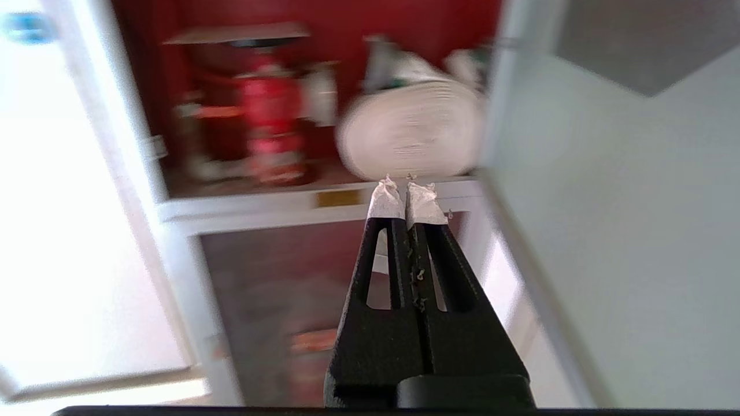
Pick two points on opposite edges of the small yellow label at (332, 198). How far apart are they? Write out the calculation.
Physical size ≈ 8.6 cm
Opposite edges: (316, 200), (361, 197)
Size in the image = sqrt((361 - 316)^2 + (200 - 197)^2) = 45 px
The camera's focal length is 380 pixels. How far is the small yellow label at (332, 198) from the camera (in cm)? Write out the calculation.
Depth = focal length * physical size / size in the image = 380 * 8.6 / 45 = 72.6 cm
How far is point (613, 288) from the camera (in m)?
0.386
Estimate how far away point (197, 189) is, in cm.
72.0
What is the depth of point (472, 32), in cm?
75.4
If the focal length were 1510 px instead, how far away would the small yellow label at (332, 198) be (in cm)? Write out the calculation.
Depth = focal length * physical size / size in the image = 1510 * 8.6 / 45 = 288.6 cm
